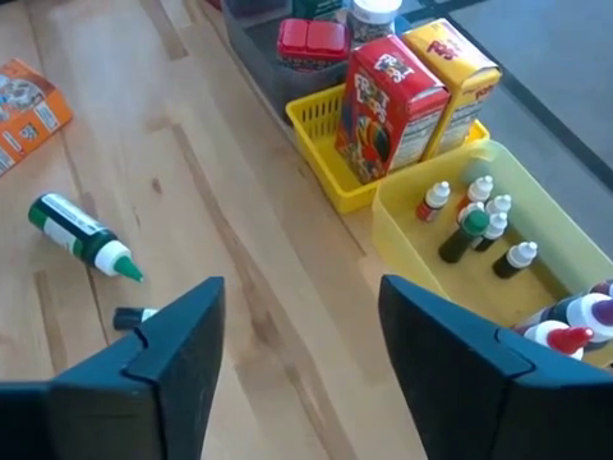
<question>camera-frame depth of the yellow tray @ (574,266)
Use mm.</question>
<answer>322 mm</answer>
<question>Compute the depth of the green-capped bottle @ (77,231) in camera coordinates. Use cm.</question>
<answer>34.5 cm</answer>
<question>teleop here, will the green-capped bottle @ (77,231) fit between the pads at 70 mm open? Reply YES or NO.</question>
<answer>YES</answer>
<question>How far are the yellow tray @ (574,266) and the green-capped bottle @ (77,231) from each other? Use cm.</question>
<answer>40.1 cm</answer>
